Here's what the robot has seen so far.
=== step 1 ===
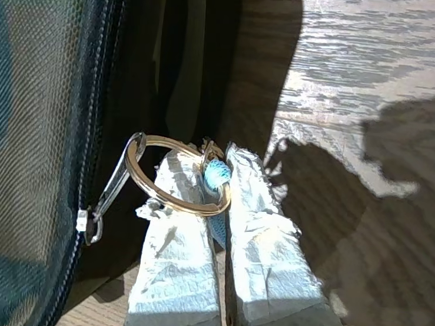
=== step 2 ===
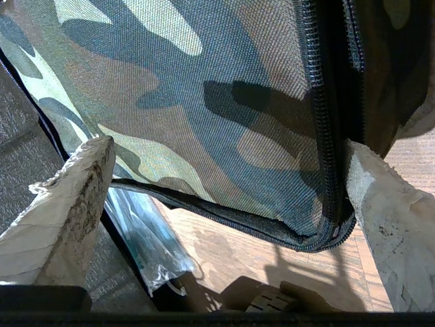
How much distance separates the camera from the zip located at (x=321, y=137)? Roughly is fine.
0.12 m

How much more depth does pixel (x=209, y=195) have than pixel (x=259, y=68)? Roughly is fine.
0.08 m

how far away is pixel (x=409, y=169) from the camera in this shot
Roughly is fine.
0.28 m

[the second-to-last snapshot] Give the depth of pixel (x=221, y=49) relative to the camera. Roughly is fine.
0.23 m

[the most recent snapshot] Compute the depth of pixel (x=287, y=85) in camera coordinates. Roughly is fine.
0.12 m

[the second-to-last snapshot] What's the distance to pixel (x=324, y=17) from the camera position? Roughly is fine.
0.24 m

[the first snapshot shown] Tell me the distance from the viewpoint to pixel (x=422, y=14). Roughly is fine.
0.22 m

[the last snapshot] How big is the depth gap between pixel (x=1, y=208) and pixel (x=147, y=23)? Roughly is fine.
0.41 m

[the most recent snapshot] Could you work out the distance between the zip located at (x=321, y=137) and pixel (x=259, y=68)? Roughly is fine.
0.04 m

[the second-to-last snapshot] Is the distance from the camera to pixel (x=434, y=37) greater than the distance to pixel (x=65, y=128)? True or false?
true

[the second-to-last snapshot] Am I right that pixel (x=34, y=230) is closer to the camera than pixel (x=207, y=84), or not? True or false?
true

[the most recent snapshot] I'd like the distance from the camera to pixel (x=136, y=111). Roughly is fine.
0.20 m

